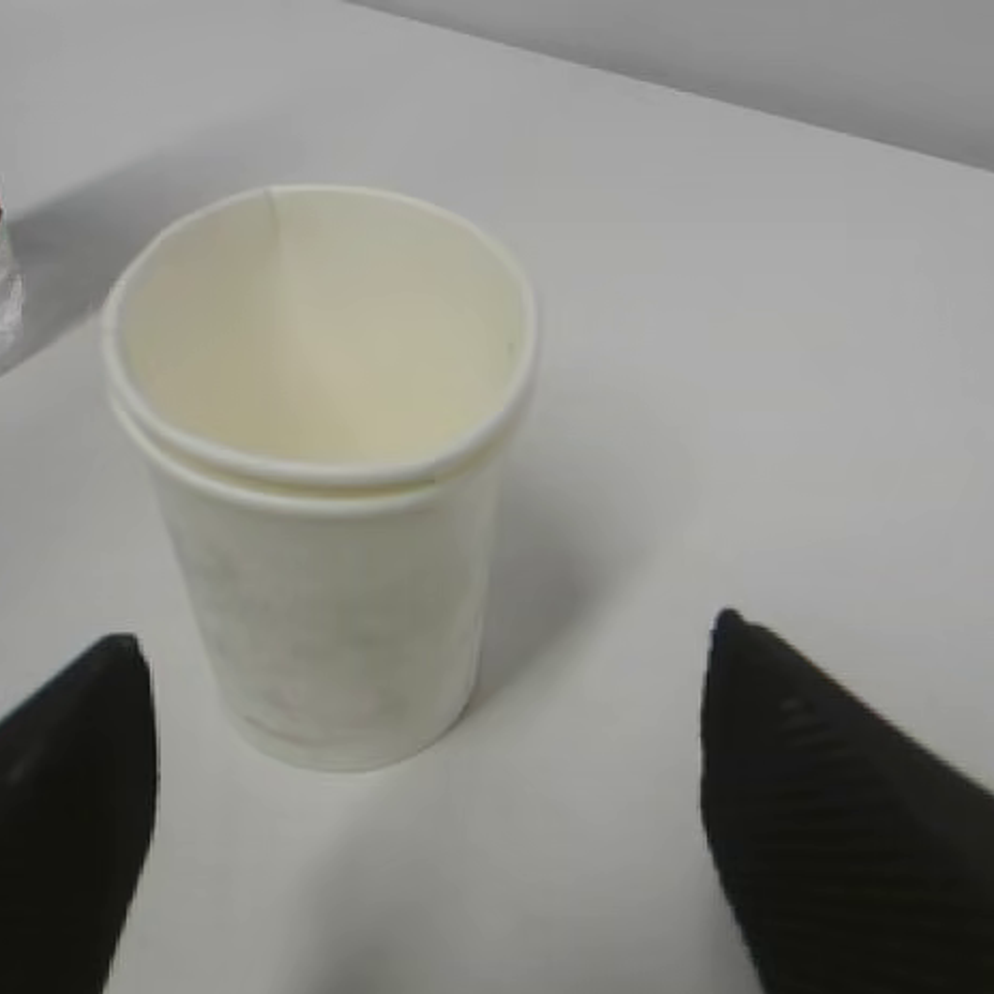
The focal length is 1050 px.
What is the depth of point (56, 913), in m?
0.091
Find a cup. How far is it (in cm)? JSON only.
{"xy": [318, 343], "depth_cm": 20.2}
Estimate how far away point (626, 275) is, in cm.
33.1
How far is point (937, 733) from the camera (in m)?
0.202
